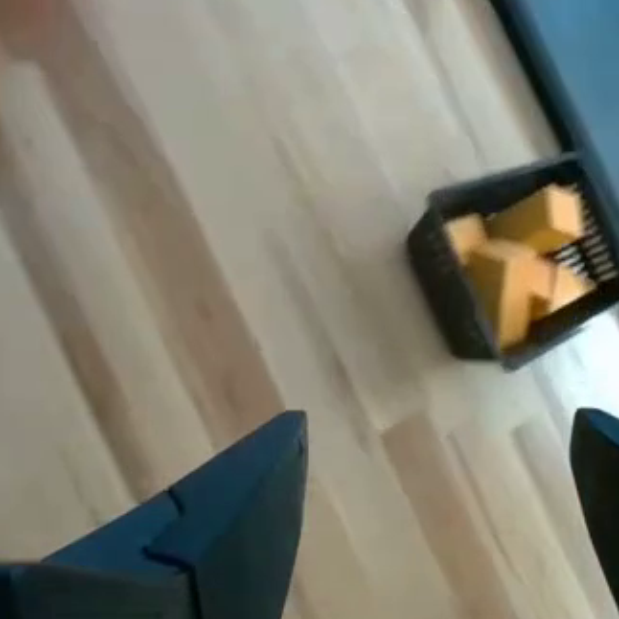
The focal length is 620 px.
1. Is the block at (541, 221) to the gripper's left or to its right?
Right
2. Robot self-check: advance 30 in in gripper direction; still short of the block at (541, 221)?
No
